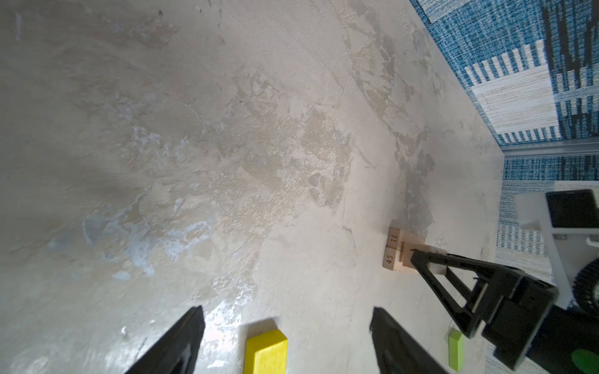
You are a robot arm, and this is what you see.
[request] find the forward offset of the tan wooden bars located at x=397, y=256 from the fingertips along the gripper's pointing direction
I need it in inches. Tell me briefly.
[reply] 5.2 inches or so.
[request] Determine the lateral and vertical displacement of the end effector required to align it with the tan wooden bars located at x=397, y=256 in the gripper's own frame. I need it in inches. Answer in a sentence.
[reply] Go 5.5 inches to the right and 4.3 inches down.
